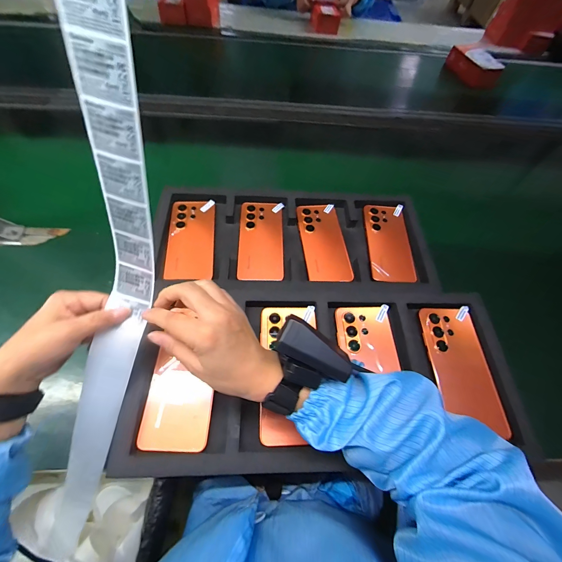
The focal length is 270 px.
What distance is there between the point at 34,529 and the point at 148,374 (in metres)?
0.442

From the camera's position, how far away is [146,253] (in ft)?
0.894

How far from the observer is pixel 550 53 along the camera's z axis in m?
1.115

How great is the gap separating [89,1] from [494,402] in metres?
0.548

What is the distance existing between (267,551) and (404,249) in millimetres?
453

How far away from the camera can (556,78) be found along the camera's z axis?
113.9 cm

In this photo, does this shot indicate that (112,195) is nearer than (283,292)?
Yes

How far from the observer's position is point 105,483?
0.522 metres

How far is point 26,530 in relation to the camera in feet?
1.561

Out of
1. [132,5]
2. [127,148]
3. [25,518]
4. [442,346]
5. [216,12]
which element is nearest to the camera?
[127,148]

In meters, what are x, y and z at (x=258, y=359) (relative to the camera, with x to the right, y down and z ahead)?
(-0.021, 0.073, 0.253)

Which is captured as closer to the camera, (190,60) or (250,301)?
(250,301)

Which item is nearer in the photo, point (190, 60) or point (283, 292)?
point (283, 292)

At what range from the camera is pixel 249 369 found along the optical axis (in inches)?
9.60

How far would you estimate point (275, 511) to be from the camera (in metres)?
0.297

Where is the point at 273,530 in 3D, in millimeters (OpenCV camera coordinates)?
(-7, 247, 269)

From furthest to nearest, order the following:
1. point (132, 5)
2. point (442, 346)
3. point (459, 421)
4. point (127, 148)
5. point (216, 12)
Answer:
point (216, 12), point (132, 5), point (442, 346), point (459, 421), point (127, 148)

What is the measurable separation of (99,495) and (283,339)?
56.6cm

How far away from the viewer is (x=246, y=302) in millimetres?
380

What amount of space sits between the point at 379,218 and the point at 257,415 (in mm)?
409

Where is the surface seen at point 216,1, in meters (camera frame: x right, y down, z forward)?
(-0.246, -1.059, 1.033)

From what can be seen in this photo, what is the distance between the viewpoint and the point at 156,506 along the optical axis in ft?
1.507

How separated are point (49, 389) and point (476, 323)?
2.068ft
